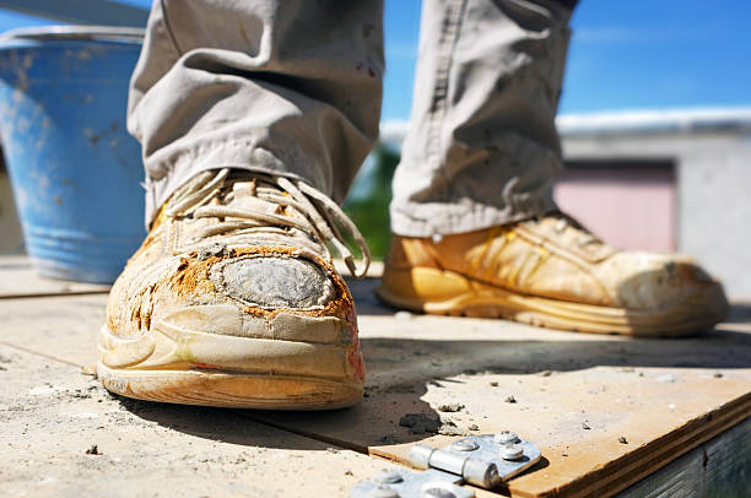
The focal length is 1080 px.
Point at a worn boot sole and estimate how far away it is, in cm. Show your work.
Pixel: (530, 307)
Edges: (381, 287), (717, 321)
Span in the image = √((717 − 381)² + (321 − 287)²) = 338 px
Physical span ≈ 28.4 cm
Depth = focal length × physical span ÷ span in the image = 1080 × 28.4 ÷ 338 = 90.7 cm
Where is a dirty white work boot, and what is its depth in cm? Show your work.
Pixel: (551, 280)
Edges: (387, 263), (725, 299)
Span in the image = √((725 − 387)² + (299 − 263)²) = 340 px
Physical span ≈ 28.1 cm
Depth = focal length × physical span ÷ span in the image = 1080 × 28.1 ÷ 340 = 89.3 cm
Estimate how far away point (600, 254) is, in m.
0.889
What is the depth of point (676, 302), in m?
0.860
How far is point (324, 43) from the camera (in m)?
0.751
